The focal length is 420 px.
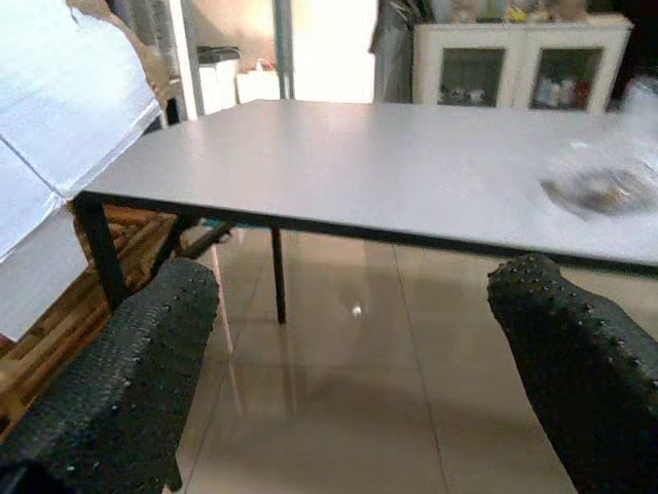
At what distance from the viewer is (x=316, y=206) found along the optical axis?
425mm

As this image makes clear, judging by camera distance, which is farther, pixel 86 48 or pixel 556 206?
pixel 556 206

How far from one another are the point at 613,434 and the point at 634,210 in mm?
409

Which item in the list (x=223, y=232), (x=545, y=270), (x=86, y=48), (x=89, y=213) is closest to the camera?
(x=545, y=270)

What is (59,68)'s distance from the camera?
0.557ft

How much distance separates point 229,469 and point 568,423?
93.5 centimetres

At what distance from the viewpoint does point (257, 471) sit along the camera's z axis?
0.85 metres

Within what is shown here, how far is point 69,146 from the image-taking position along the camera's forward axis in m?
0.17

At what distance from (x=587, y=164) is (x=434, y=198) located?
18.8 cm

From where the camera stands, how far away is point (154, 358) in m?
0.07

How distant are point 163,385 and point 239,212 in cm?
35.5

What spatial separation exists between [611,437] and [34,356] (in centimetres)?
72.4

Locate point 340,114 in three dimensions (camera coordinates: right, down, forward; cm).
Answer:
(2.1, -25.3, 83.7)

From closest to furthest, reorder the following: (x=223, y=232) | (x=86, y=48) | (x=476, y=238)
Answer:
1. (x=86, y=48)
2. (x=476, y=238)
3. (x=223, y=232)

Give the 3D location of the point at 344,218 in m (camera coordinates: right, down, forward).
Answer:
(0.014, -0.021, 0.396)

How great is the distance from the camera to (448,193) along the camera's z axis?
0.45 m

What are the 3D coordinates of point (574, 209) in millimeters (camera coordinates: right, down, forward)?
(236, -30, 403)

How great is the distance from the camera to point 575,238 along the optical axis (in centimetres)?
35.3

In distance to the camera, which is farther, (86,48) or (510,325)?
(86,48)

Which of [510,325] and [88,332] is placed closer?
[510,325]

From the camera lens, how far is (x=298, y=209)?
0.42 meters

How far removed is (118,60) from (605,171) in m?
0.45

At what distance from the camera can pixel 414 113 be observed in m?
0.84
